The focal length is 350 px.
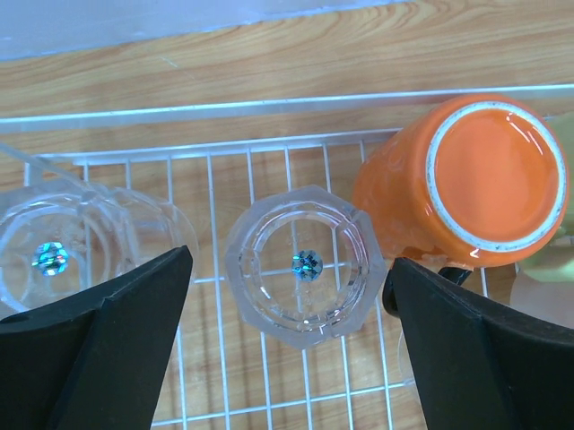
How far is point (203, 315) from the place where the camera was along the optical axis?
10.42 inches

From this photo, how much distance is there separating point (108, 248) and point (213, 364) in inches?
6.15

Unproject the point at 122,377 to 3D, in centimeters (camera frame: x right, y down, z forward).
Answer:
(-4.6, 4.3, 9.3)

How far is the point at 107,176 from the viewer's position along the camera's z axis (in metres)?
0.266

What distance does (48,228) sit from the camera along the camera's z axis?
0.137 metres

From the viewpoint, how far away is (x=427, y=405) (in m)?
0.110

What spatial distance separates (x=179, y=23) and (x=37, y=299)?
0.231m

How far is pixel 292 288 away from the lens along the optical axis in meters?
0.274

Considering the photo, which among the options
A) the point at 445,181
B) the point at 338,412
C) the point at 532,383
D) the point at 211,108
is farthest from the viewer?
the point at 338,412

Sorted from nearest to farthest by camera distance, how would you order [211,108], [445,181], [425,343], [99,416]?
[99,416]
[425,343]
[445,181]
[211,108]

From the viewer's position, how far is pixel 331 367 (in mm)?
271

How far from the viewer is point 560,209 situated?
15.6cm

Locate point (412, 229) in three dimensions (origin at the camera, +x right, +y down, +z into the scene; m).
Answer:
(0.058, 0.006, 0.169)

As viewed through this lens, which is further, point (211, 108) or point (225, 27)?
point (225, 27)

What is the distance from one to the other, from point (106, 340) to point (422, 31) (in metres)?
0.331

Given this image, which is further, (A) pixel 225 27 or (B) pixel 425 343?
(A) pixel 225 27

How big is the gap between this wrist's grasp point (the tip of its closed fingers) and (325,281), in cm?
13.4

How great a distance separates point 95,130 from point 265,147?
0.132 m

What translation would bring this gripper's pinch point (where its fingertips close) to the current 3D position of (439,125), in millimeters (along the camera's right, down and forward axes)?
(66, -60, 6)

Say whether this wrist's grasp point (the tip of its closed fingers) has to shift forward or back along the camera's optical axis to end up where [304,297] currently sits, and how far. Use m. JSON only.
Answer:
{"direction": "forward", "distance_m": 0.123}

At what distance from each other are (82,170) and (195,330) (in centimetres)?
14.9

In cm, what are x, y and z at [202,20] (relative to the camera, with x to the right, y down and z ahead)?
(-7.2, -15.7, 27.5)

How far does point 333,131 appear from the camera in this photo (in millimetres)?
287

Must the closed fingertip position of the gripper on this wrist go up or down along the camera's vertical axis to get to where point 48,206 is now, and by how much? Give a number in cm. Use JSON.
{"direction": "up", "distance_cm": 2.3}

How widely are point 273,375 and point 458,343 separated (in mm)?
205

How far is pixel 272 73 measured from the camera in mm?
286

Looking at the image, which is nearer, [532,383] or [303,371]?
[532,383]
